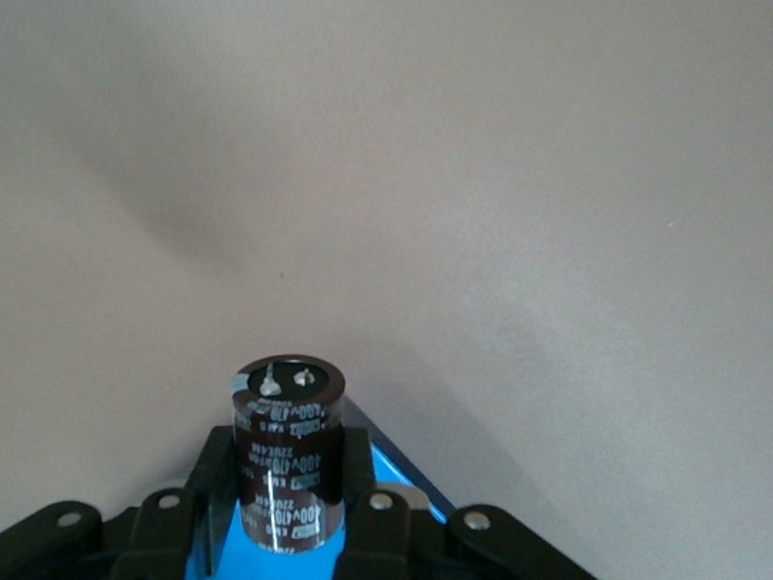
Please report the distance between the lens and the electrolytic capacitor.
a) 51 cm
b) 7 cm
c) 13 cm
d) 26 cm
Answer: c
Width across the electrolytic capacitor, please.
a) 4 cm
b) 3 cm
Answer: b
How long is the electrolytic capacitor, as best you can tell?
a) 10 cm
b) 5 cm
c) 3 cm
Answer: b
